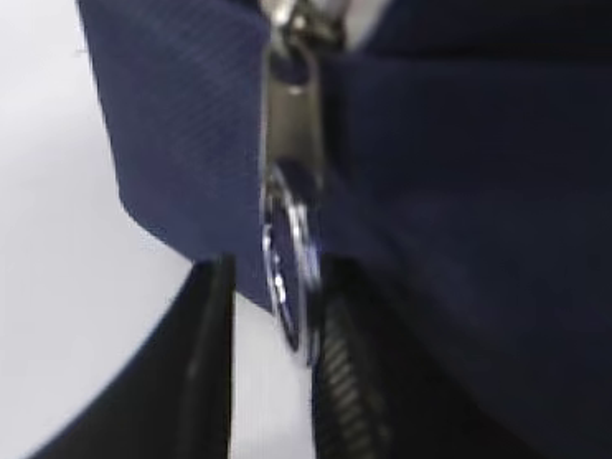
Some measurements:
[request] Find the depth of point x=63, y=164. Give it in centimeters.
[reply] Approximately 22.0 cm.
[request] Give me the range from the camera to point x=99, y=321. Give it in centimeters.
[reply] Approximately 19.7 cm.
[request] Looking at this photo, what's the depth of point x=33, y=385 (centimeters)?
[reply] Approximately 19.1 cm.
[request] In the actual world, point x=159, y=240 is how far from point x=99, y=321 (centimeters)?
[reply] Approximately 2.4 cm.
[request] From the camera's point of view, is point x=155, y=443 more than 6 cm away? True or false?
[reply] True.
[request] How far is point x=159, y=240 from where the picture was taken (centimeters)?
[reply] Approximately 20.1 cm.
